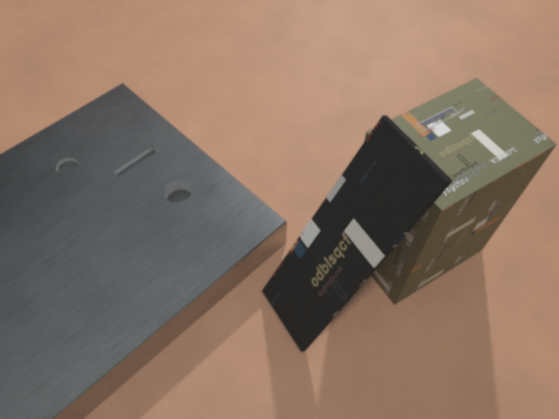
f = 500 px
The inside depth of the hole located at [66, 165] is 3 millimetres.
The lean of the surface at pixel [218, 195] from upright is 90°.
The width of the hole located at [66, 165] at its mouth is 13 millimetres.
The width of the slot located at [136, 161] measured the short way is 6 millimetres.
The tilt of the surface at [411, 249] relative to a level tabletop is 90°.
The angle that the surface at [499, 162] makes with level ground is 0°.
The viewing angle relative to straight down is 34°.
